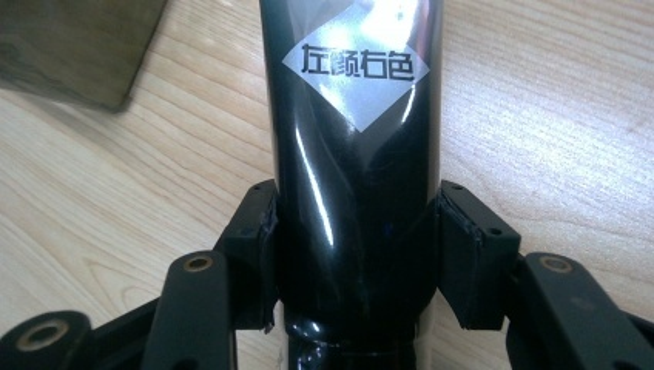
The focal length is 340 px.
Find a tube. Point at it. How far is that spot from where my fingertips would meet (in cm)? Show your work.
Where the fingertips would meet: pixel (353, 204), depth ≈ 11.2 cm
Tube: pixel (352, 50), depth ≈ 7.2 cm
Ahead = object depth - fingertip depth = 7.2 - 11.2 = -4.0 cm
Right of the fingertips ≈ -0.3 cm
Down from the fingertips ≈ -3.5 cm
Distance = √(ahead² + right² + down²) = √((-4.0)² + (-0.3)² + (-3.5)²) = 5.3 cm
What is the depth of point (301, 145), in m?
0.075
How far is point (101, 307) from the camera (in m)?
0.183
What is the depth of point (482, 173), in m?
0.128
